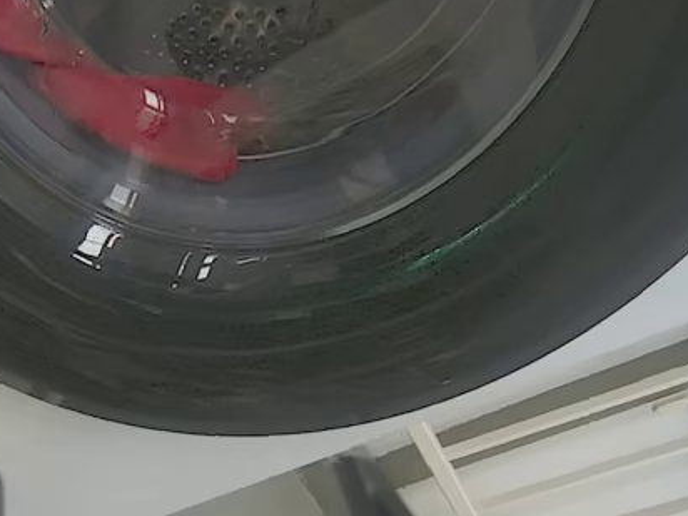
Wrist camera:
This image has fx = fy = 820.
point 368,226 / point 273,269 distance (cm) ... 4.9
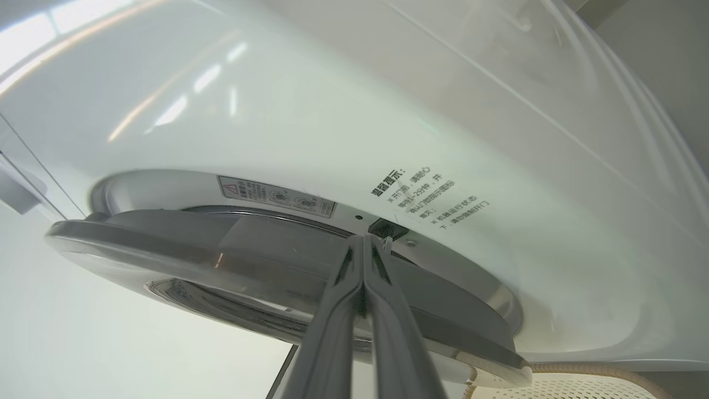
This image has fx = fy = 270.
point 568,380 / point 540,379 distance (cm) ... 3.6
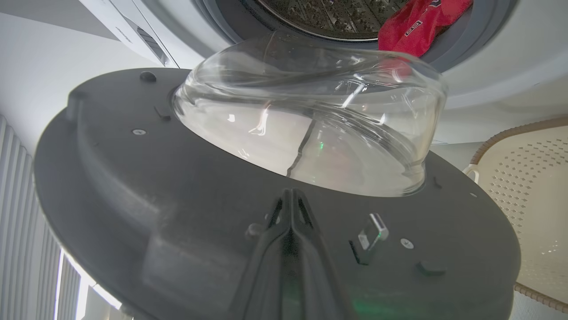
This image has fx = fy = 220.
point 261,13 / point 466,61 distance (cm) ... 26.2
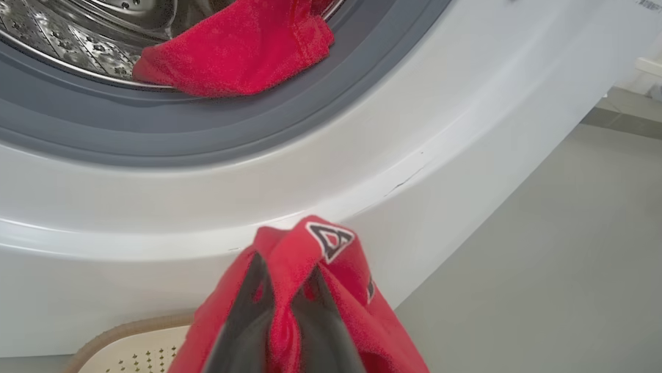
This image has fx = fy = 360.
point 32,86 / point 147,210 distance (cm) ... 10.1
